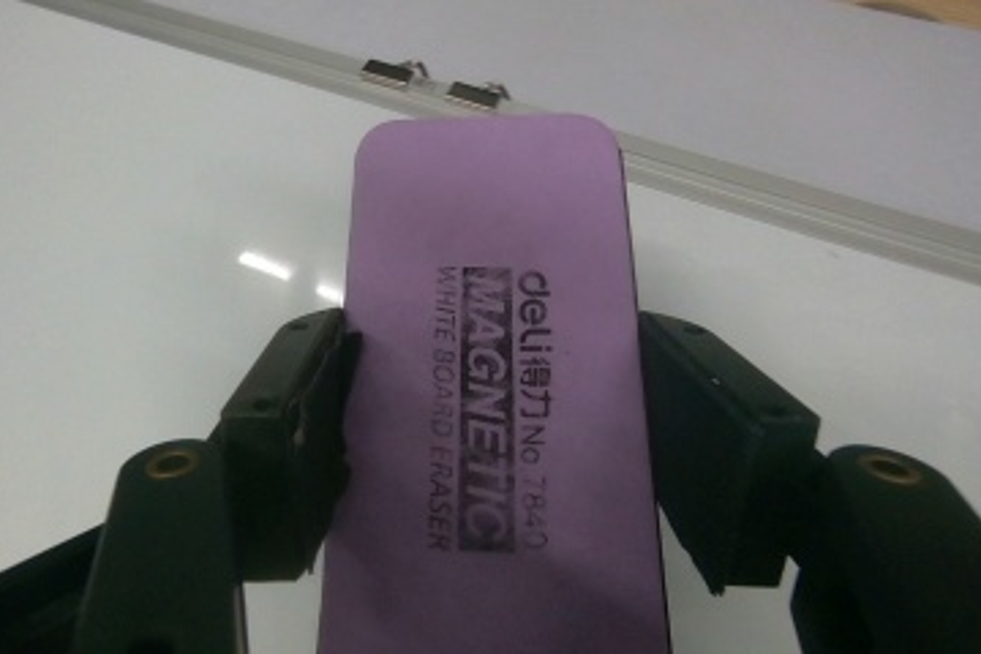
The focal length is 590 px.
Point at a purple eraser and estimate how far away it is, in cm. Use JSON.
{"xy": [491, 543], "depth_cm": 7.9}
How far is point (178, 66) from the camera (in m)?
0.23
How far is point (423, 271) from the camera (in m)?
0.09
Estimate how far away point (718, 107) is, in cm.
21.2
